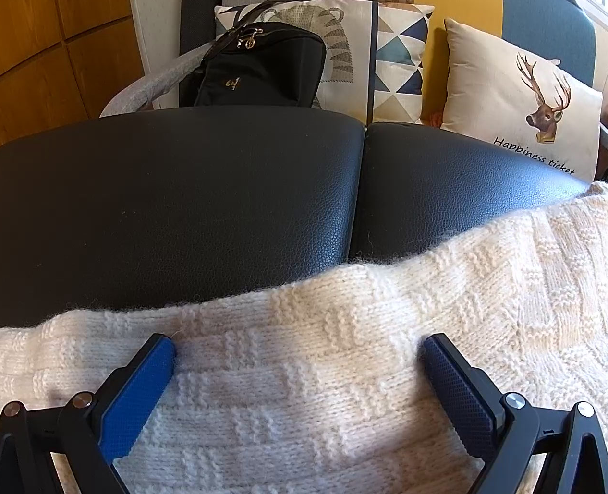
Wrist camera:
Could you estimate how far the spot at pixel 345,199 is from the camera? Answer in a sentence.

The spot at pixel 345,199 has a depth from the camera of 7.3 inches.

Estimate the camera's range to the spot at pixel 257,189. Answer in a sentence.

From where the picture was taken, the spot at pixel 257,189 is about 7.5 inches away.

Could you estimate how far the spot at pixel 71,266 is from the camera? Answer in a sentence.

The distance from the camera to the spot at pixel 71,266 is 5.9 inches.

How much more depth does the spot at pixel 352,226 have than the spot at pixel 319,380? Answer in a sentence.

How much farther the spot at pixel 352,226 is than the spot at pixel 319,380 from the camera: 2.6 inches.

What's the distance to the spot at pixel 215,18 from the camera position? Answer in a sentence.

In camera coordinates, the spot at pixel 215,18 has a depth of 21.6 inches.

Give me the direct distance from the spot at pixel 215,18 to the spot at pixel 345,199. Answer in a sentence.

Measured point to point, the spot at pixel 215,18 and the spot at pixel 345,199 are 27.4 inches apart.

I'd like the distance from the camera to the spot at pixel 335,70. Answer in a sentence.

The depth at the spot at pixel 335,70 is 21.0 inches.

